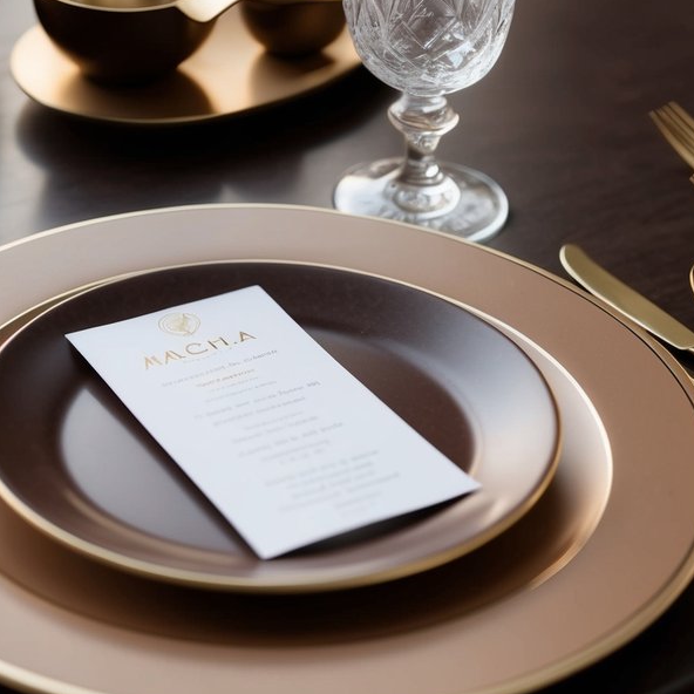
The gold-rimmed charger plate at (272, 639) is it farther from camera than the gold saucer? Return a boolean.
false

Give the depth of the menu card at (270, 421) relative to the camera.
around 88.6 cm

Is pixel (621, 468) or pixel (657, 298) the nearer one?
pixel (621, 468)

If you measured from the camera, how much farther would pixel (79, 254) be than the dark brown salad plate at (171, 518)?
around 13.9 cm

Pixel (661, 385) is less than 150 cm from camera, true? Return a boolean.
true

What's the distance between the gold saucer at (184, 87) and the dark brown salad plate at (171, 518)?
around 34.4 cm

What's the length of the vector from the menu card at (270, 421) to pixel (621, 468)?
around 12.5 cm

